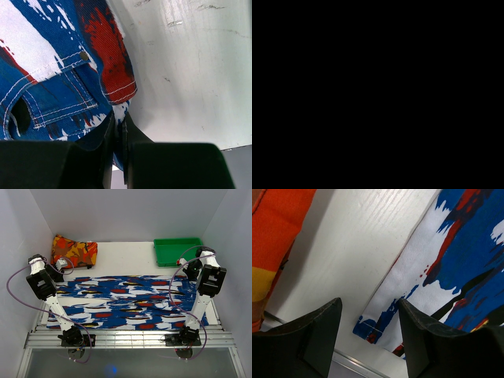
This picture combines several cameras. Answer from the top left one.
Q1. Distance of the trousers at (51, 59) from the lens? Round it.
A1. 12 cm

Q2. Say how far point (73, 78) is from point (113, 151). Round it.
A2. 7 cm

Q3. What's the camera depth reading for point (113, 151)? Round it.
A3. 12 cm

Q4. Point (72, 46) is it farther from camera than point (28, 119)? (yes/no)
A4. no

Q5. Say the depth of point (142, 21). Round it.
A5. 11 cm

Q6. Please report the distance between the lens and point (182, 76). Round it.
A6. 13 cm

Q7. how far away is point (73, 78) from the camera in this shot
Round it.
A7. 13 cm

